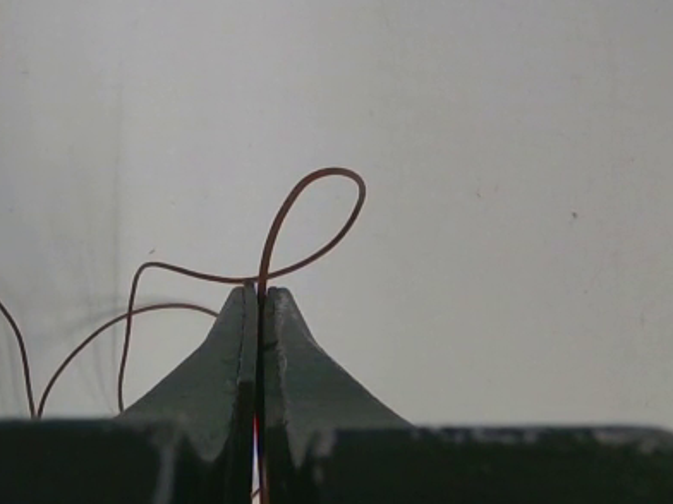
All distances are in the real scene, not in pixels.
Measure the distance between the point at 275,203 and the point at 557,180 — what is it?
182mm

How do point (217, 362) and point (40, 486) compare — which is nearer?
point (40, 486)

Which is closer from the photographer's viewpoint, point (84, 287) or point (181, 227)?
point (84, 287)

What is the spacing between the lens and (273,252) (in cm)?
33.7

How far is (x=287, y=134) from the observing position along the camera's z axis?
34.4 centimetres

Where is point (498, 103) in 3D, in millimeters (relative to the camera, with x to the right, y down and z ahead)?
(95, -88, 402)

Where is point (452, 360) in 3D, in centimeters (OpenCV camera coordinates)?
(6.2, 5.9, 37.9)

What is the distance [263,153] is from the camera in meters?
0.338

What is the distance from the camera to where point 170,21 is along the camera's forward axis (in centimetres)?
32.0

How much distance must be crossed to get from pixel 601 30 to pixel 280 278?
0.272m

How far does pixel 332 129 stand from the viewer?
1.164 ft

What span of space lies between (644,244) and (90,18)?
0.358 m

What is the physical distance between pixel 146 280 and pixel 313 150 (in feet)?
0.359

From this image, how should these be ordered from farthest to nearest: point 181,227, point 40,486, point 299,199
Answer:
point 299,199 > point 181,227 > point 40,486

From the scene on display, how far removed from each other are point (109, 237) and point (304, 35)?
0.148 metres

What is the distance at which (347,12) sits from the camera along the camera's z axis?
36.2 centimetres

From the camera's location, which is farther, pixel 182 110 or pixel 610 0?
pixel 610 0

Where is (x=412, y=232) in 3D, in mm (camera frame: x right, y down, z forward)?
(41, -11, 373)

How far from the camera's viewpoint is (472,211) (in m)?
0.390

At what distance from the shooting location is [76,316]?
295 millimetres

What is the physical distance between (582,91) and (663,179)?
8.2cm

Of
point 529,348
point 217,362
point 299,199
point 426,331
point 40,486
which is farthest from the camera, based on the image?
point 529,348

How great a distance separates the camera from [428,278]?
0.375 m
